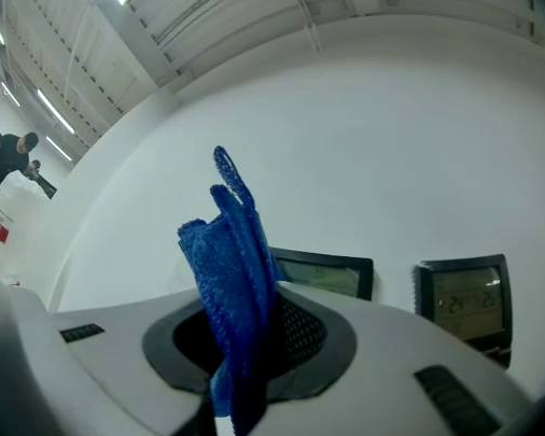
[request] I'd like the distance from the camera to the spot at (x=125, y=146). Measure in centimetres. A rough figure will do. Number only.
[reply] 83
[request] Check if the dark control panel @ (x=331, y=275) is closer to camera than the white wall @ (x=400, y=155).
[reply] Yes
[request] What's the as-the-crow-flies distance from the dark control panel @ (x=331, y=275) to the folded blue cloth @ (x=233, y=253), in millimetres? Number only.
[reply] 81
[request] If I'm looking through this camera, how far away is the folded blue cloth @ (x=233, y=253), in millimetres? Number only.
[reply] 76
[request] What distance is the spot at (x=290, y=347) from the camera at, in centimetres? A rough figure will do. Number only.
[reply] 8
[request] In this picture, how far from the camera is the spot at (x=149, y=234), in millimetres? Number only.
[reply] 267
